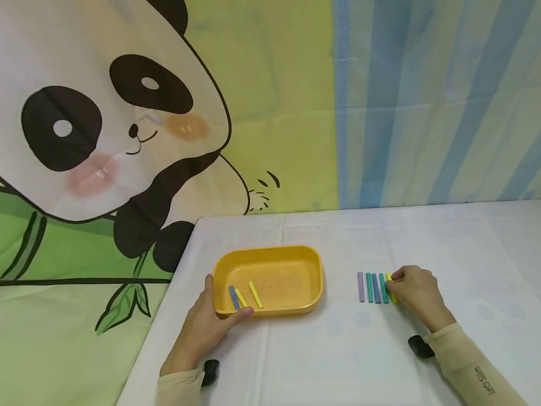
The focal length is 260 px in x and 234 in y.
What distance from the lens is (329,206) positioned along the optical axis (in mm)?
750

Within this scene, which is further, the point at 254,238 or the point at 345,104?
the point at 254,238

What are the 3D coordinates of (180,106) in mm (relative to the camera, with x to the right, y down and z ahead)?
(-180, -219, 566)

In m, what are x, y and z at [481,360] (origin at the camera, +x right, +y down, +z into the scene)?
(0.304, 0.253, 0.346)

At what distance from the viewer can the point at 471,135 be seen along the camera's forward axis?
0.517m

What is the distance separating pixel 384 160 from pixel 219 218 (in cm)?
50.8

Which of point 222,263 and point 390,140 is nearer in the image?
point 390,140

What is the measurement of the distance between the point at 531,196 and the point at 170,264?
3.236 ft

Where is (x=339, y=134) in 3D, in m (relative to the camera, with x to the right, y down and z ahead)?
(0.151, -0.165, 0.558)

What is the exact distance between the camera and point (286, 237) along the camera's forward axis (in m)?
0.726

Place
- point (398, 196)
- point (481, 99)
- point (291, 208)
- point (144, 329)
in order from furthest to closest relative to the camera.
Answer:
1. point (291, 208)
2. point (398, 196)
3. point (144, 329)
4. point (481, 99)

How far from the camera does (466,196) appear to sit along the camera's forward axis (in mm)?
658

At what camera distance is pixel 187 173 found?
713 millimetres

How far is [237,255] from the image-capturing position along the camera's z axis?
0.666 metres

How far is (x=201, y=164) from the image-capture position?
685mm

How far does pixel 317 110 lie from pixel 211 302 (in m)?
0.470

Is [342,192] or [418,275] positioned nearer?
[418,275]

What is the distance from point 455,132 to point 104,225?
28.91 inches

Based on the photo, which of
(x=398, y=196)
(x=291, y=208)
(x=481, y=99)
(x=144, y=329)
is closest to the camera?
(x=481, y=99)

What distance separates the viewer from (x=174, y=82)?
54.5 cm

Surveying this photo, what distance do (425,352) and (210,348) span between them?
375 millimetres

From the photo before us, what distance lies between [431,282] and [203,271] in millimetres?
527

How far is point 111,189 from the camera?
56.8 centimetres
